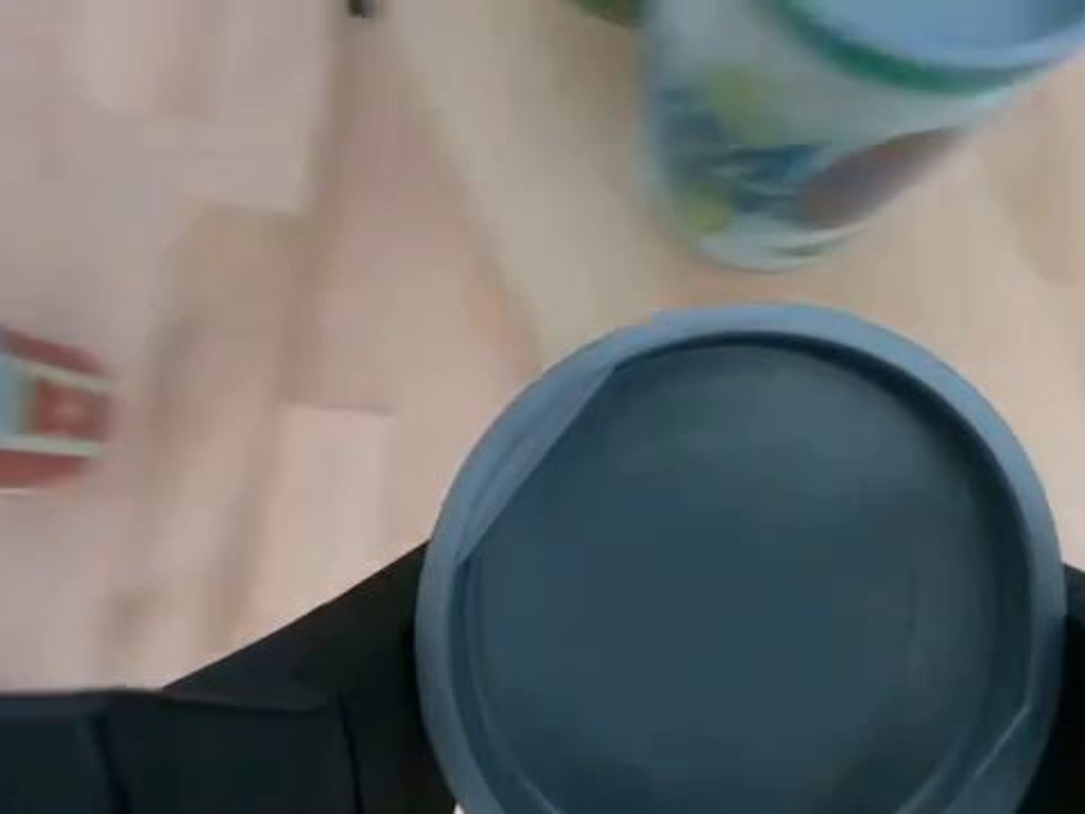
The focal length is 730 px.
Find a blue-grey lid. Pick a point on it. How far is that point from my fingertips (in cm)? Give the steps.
Where the fingertips would meet: at (715, 537), depth ≈ 10.9 cm
Blue-grey lid: at (738, 625), depth ≈ 7.9 cm
Ahead = object depth − fingertip depth = 7.9 − 10.9 = -3.0 cm
Right of the fingertips ≈ 0.0 cm
Down from the fingertips ≈ 0.4 cm
Straight-line distance = √(ahead² + right² + down²) = √((-3.0)² + 0.0² + 0.4²) = 3.0 cm
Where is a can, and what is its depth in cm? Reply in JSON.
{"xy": [21, 399], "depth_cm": 23.4}
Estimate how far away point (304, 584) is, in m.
0.283
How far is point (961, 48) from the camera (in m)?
0.096
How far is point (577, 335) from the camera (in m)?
0.313
